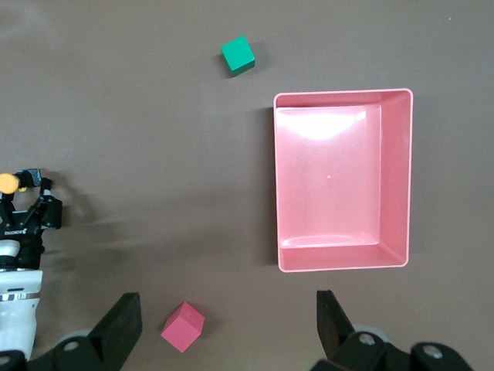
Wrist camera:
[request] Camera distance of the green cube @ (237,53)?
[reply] approximately 548 mm
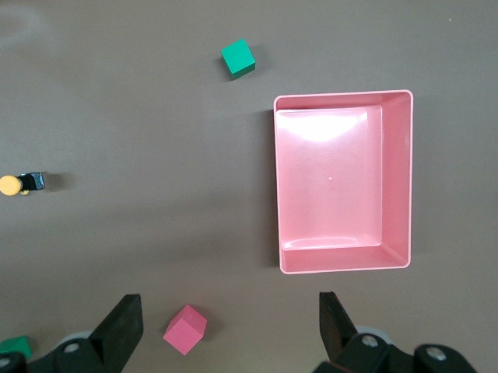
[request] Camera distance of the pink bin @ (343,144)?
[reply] approximately 619 mm
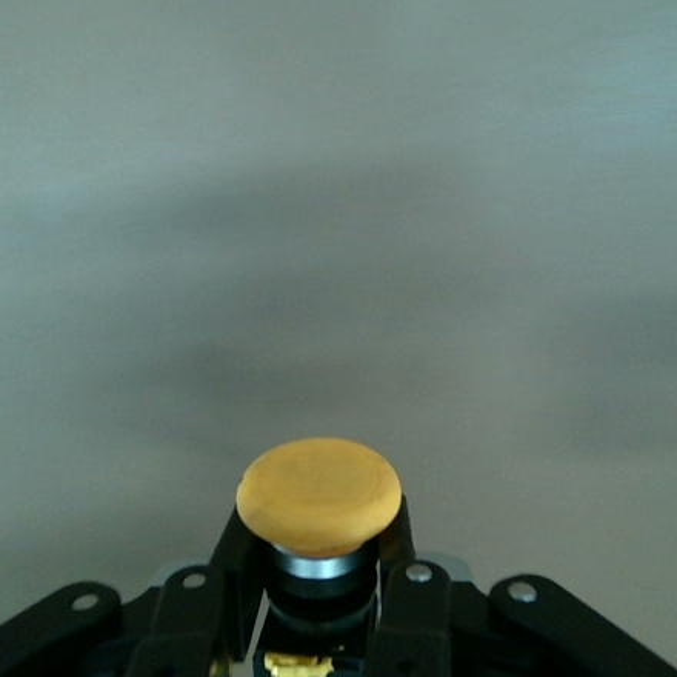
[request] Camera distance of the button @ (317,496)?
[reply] approximately 137 mm
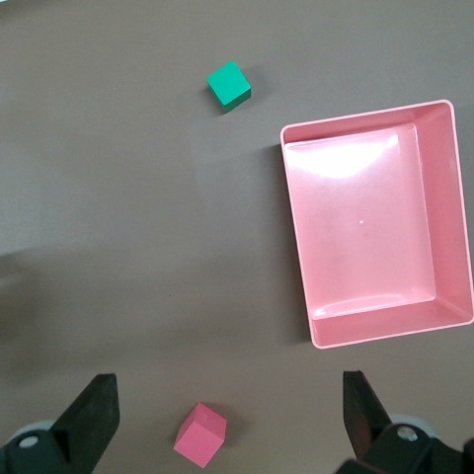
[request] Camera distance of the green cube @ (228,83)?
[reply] approximately 562 mm
